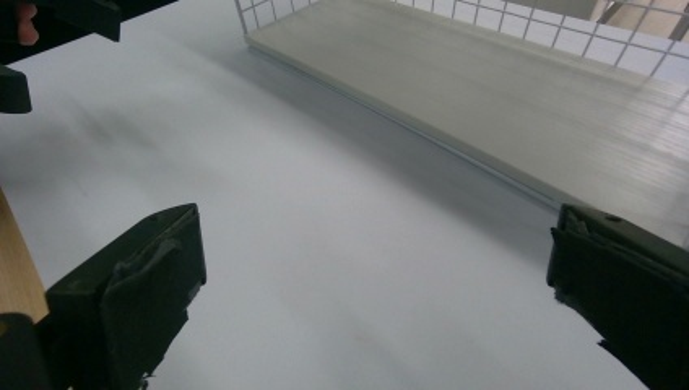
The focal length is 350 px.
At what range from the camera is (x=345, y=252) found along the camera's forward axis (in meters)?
0.210

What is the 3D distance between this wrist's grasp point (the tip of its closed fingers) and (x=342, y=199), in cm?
12.4

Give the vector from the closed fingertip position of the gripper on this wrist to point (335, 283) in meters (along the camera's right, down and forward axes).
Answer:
(-0.013, 0.043, 0.085)

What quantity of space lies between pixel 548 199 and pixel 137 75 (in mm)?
394

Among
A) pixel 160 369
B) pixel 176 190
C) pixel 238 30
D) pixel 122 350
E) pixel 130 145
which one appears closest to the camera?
pixel 122 350

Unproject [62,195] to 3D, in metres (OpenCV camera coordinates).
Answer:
(-0.209, 0.001, 0.261)

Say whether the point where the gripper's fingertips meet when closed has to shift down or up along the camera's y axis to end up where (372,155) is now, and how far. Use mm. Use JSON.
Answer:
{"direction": "up", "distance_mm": 35}

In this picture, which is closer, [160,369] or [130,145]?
[160,369]

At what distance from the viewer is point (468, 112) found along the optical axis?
0.259 metres

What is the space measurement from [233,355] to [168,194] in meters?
0.132

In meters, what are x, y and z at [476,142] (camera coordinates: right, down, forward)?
(0.090, -0.035, 0.238)

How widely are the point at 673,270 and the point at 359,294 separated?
0.145m

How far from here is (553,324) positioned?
0.173 metres

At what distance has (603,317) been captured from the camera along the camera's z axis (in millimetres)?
73

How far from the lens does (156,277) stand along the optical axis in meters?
0.067

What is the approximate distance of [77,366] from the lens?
2.20 inches

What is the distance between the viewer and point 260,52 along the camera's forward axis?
1.220 feet

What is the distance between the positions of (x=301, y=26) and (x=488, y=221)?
0.938 feet

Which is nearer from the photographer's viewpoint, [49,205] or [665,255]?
[665,255]

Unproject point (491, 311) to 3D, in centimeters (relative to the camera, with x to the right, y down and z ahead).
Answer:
(7.6, 6.0, 18.0)

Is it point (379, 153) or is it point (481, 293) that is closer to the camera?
point (481, 293)

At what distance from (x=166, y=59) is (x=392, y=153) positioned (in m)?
0.286

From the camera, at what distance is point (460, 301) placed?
185 mm

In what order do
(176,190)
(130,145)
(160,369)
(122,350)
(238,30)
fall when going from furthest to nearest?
(238,30)
(130,145)
(176,190)
(160,369)
(122,350)

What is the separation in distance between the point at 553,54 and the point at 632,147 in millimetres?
117

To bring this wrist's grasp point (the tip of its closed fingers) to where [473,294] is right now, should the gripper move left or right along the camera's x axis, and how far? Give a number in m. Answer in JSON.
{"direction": "right", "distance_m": 0.060}

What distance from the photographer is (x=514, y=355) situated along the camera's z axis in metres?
0.166
